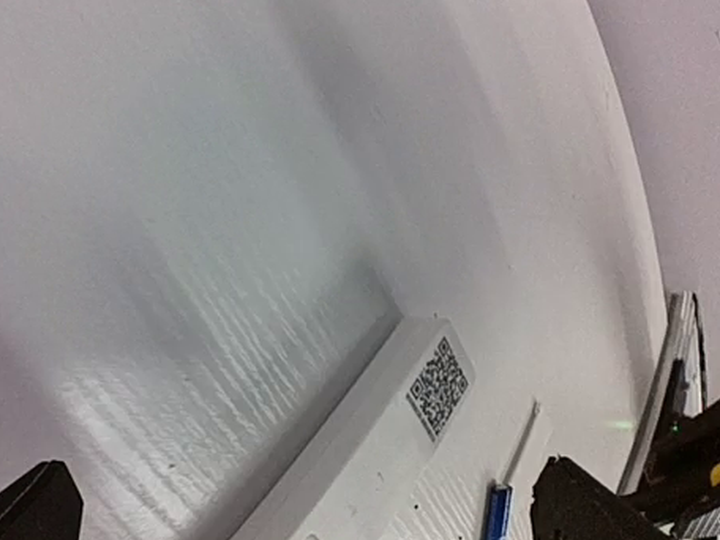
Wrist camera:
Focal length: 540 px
1. What's the range from the camera to the remote @ (367, 463)? Round it.
Around 16 cm.
2. The remote @ (367, 463) is how far from pixel (41, 223)? Round it.
Around 11 cm.
3. Compute the depth of pixel (491, 379) in camera coordinates. Round it.
Around 25 cm.
4. Distance of pixel (509, 461) relative to pixel (428, 253)? Round it.
Around 13 cm.
5. Along the viewing direction, how far away is pixel (613, 51)? Round it.
Around 45 cm.
6. Could you check if pixel (509, 461) is closer to the camera than 65 cm?
Yes.
7. Tell me the distance from the viewpoint to pixel (354, 419). Round it.
Around 17 cm.
